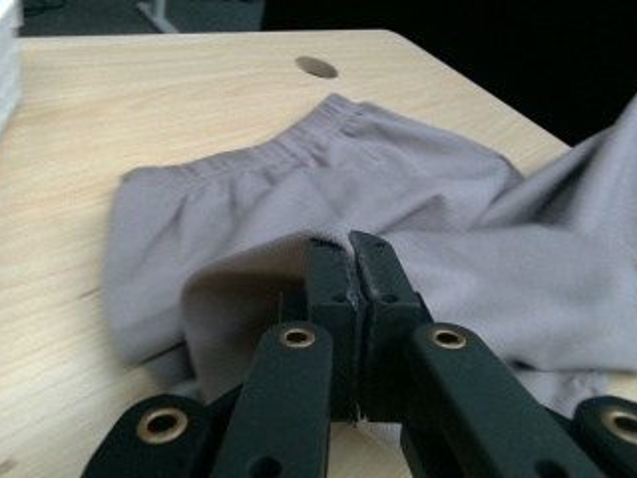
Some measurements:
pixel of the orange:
orange not found
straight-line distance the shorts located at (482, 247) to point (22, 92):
33.1 cm
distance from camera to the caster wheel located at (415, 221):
no caster wheel in view
